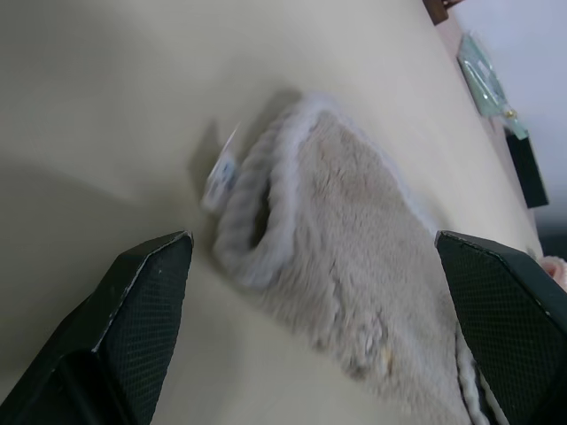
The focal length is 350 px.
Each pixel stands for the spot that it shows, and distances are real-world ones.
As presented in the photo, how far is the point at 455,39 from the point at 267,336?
638 millimetres

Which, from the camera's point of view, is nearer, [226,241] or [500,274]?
[500,274]

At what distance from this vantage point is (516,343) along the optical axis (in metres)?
0.067

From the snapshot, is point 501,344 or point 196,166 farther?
point 196,166

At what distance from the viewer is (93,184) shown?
0.084 meters

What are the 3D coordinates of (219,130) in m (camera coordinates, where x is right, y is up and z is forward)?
(-0.021, 0.028, 0.116)

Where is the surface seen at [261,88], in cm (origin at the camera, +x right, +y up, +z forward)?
(-0.9, 4.9, 13.7)

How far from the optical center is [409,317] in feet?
0.542

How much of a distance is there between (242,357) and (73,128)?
7.6 centimetres

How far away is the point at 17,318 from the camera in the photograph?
0.070 metres

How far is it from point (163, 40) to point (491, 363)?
0.126 metres

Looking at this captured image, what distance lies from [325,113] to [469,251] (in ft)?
0.297

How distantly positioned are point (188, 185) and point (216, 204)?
0.010 m

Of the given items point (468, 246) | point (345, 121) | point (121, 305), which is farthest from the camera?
point (345, 121)

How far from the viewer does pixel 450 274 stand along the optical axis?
0.094 metres

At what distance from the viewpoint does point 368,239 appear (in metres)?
0.153

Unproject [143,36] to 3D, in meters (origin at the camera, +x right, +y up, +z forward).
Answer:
(-0.043, 0.054, 0.105)

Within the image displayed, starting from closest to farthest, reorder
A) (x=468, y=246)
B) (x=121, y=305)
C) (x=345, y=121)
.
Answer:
(x=121, y=305)
(x=468, y=246)
(x=345, y=121)

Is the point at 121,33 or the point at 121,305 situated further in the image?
the point at 121,33

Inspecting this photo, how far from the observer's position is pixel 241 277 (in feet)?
0.344

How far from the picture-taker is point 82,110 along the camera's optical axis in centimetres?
8.6

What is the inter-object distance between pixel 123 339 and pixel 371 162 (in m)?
0.137

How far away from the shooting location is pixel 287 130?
5.10 inches
